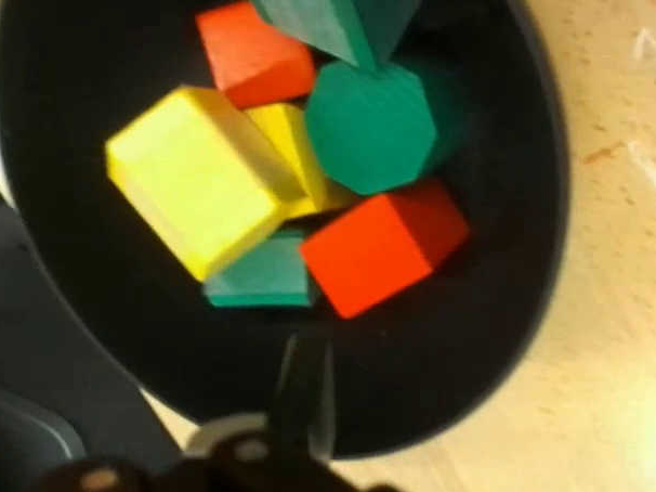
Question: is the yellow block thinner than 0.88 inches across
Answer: no

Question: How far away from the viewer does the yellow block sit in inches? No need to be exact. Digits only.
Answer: 8

